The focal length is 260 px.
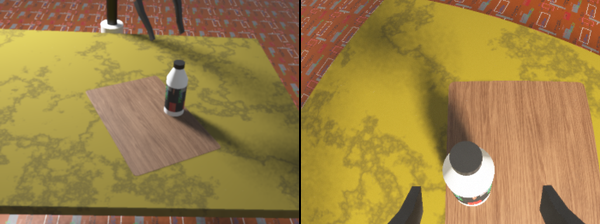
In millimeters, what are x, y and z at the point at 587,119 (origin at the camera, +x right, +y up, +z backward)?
(229, -7, -397)

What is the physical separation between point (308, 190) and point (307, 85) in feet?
4.741

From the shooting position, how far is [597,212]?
32.8 cm

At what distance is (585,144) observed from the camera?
378 millimetres

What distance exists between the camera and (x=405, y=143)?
0.414 metres

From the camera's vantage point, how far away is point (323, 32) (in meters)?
1.820

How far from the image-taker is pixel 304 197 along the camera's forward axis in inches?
15.40

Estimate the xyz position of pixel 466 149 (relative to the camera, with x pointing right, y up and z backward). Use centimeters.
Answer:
(1.5, -3.4, -23.4)

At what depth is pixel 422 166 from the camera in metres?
0.393

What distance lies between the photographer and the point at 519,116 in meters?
0.412

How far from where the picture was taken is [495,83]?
44.5 centimetres

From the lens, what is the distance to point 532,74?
447mm

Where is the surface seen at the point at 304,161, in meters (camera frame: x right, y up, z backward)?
(-0.267, -0.083, -0.421)
